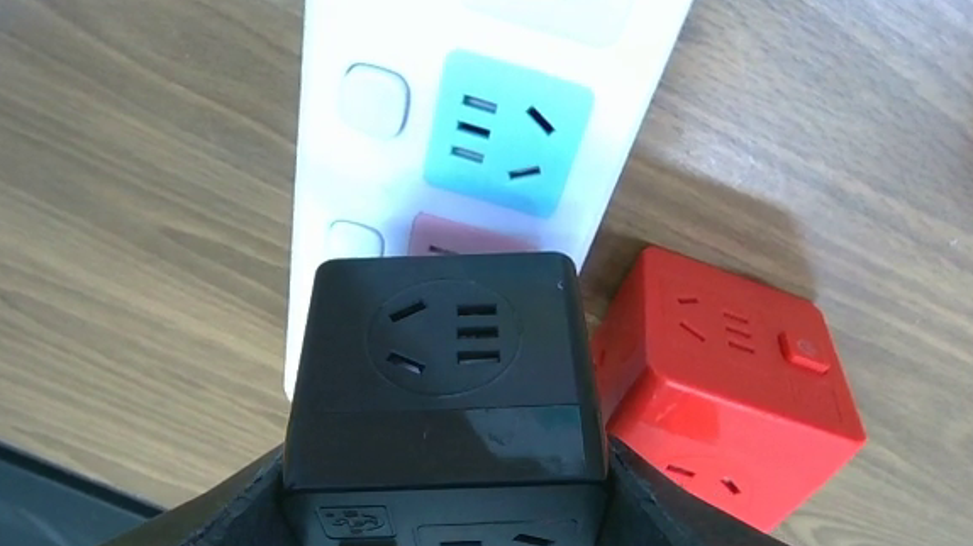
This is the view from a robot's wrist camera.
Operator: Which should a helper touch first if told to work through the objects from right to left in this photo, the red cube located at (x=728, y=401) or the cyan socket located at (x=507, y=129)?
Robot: The red cube.
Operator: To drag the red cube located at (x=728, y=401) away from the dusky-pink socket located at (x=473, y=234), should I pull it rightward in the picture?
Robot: Yes.
